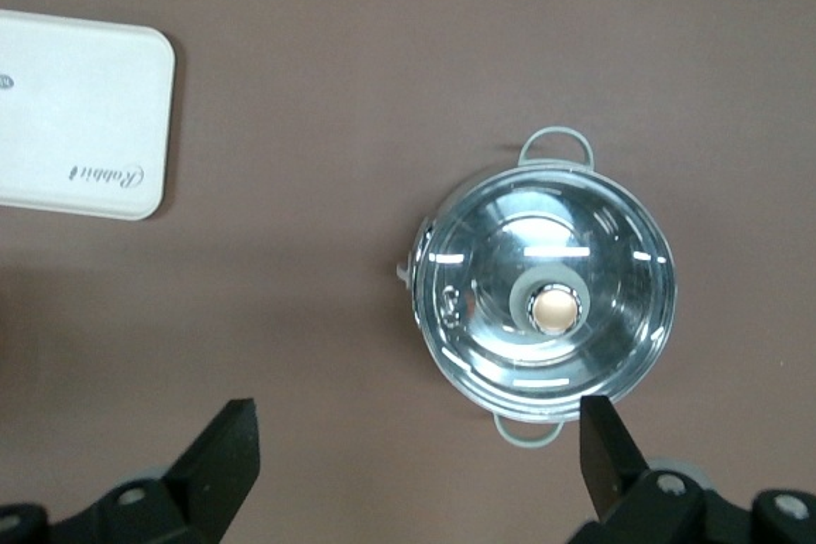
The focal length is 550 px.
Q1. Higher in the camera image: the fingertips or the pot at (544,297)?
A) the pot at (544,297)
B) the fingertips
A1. A

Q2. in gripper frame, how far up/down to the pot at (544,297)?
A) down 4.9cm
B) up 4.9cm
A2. A

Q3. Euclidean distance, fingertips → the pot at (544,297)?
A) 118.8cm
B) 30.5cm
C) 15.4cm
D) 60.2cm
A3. B

